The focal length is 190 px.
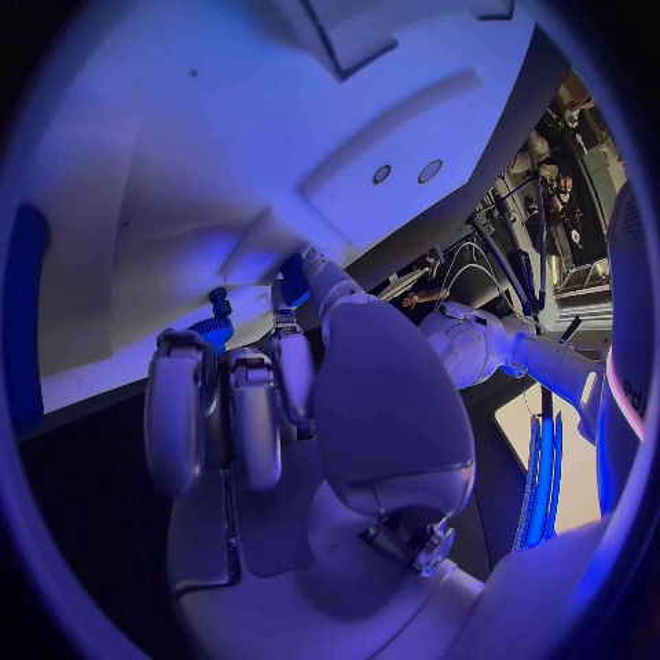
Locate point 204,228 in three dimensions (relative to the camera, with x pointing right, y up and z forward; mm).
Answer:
(-57, 38, 71)

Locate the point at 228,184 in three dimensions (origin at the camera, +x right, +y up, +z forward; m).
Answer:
(-0.039, 0.047, 0.061)

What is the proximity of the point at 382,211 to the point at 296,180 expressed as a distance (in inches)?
3.46

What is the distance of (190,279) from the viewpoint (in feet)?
0.303

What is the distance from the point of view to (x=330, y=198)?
0.305ft

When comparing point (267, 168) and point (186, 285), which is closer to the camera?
point (267, 168)

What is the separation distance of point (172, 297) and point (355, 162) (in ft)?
0.402

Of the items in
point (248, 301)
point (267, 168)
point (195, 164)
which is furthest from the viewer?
point (248, 301)

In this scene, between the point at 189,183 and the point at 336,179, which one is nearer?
the point at 189,183

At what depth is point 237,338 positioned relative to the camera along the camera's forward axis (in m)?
0.252

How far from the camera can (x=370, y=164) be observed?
81 millimetres

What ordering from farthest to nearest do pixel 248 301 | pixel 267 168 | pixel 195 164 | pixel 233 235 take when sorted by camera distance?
pixel 248 301
pixel 233 235
pixel 267 168
pixel 195 164

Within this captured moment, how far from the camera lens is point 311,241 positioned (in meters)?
0.129

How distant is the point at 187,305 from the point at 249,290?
0.055 metres

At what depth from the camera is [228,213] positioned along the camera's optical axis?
7.4 cm

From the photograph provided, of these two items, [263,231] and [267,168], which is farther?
[263,231]

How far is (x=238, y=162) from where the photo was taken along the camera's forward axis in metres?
0.055

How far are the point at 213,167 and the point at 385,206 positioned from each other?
0.412 feet

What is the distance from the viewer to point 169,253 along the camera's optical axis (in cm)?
6.7

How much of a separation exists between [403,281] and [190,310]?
5.177ft

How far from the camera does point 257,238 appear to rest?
0.093 meters

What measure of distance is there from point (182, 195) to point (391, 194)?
0.425ft

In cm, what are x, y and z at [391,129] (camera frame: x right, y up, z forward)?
(3.1, 7.6, 6.5)
